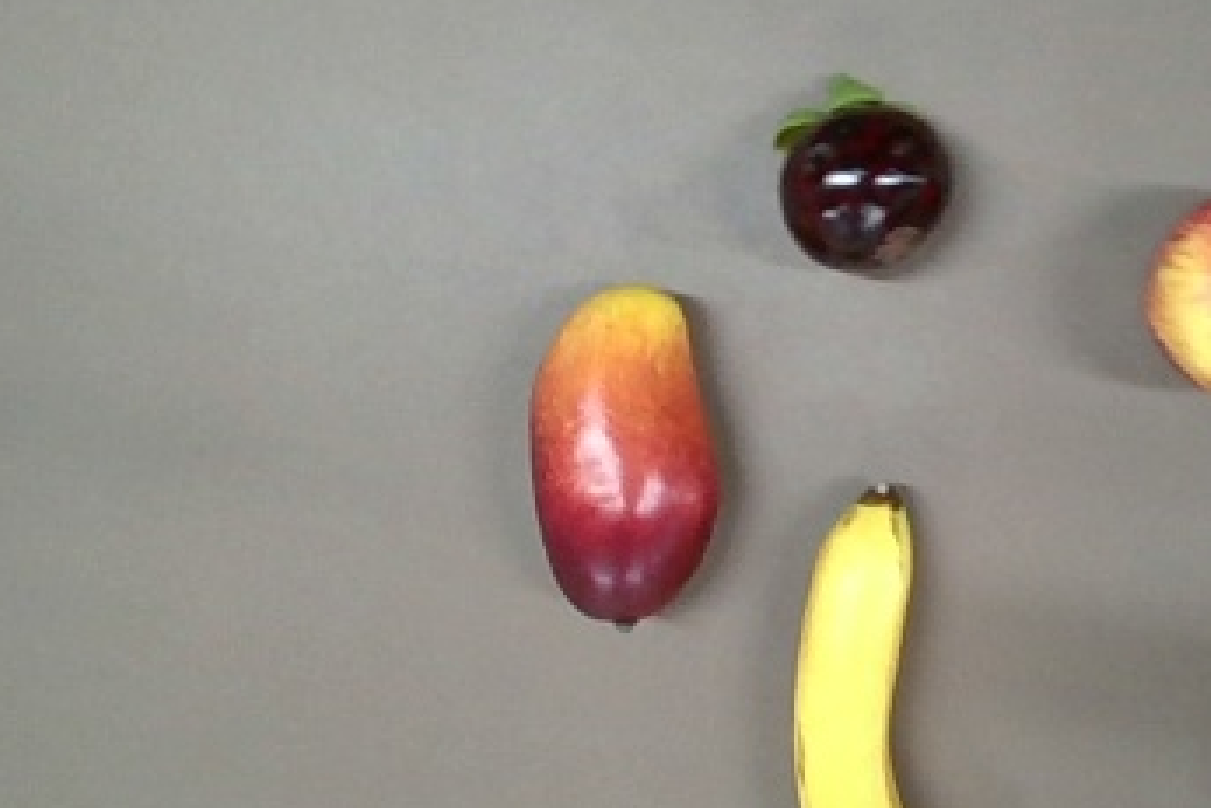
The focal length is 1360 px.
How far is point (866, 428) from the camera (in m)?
0.515
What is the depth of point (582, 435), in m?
0.476
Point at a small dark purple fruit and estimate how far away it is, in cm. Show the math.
Location: (866, 180)
Endpoints: (794, 115), (923, 244)
Span in pixels = sqrt((923 - 794)**2 + (244 - 115)**2) = 182 px
Real span ~ 6.6 cm
Depth = focal length * real span / span in pixels = 1360 * 6.6 / 182 = 49.3 cm
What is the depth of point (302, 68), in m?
0.540
